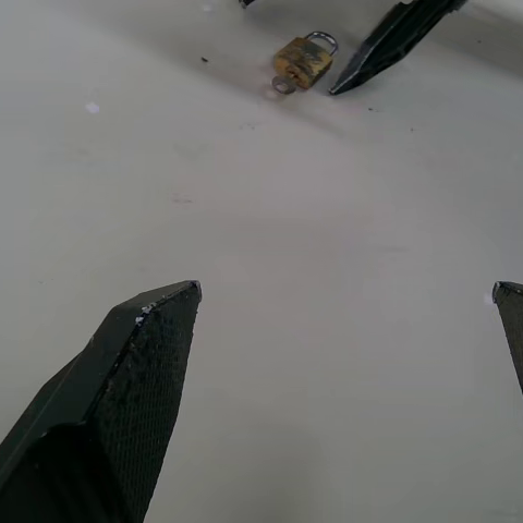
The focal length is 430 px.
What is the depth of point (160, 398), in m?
0.075
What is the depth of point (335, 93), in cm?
21.9
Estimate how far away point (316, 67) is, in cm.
21.2
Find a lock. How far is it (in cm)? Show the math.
Pixel: (303, 62)
Endpoints: (288, 44), (317, 80)
Apparent size = √((317 - 288)² + (80 - 44)²) = 46 px
Real size ≈ 2.3 cm
Distance from the camera = focal length · real size / apparent size = 430 · 2.3 / 46 = 21.5 cm
